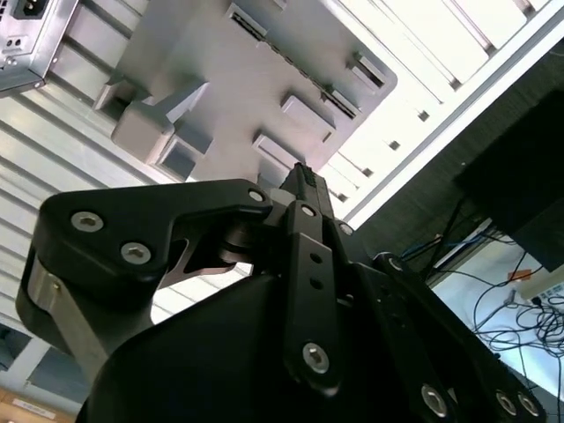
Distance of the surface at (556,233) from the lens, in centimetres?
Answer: 98.9
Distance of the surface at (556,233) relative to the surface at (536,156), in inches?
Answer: 9.7
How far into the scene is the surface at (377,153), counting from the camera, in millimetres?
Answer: 370
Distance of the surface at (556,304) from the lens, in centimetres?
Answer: 137.7
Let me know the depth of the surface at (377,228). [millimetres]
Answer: 1391
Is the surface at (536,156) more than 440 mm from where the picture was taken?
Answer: Yes
